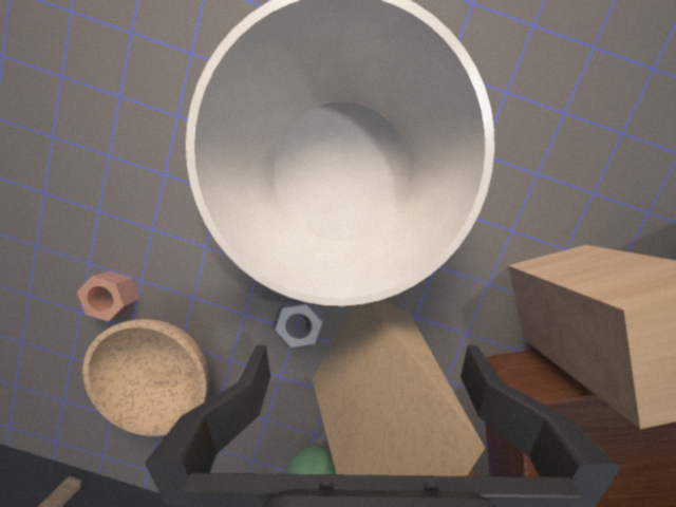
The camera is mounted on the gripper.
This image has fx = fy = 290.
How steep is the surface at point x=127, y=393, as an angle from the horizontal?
49°.
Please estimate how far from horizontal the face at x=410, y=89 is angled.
72°.
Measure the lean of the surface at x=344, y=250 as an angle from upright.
23°.
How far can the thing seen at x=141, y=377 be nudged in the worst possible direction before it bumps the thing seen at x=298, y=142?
3.8 inches.
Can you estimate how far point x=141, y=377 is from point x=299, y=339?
5.7 inches.
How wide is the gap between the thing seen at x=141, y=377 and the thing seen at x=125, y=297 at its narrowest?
0.4 inches.
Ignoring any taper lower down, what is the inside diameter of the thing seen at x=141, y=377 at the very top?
3.4 inches.
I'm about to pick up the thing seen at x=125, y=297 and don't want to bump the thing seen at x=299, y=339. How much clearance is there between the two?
4.7 inches.
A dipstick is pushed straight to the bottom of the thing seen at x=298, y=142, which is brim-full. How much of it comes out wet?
3.0 inches.
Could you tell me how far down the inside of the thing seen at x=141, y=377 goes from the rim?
1.1 inches.
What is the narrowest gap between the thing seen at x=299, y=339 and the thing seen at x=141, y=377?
2.3 inches.
